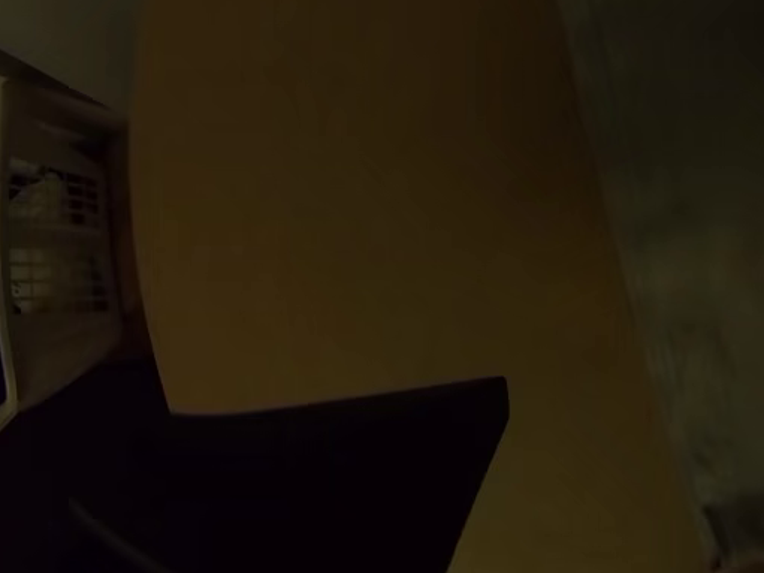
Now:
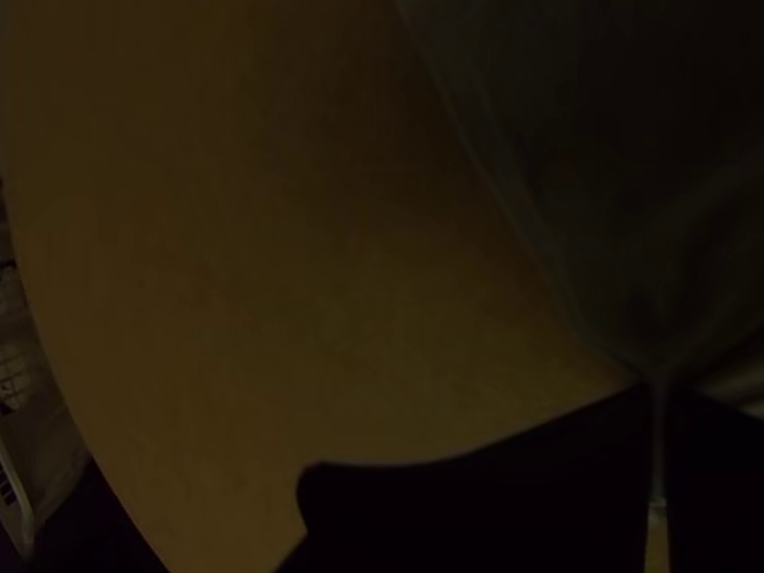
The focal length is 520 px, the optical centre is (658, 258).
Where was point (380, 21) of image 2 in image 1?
[596, 233]
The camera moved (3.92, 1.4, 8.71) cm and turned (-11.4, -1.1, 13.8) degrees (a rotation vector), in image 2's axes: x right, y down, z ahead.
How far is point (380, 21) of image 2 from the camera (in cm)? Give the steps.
In image 1: (596, 233)
Lens distortion: too large to triangulate
Estimated depth ≈ 9.8 cm
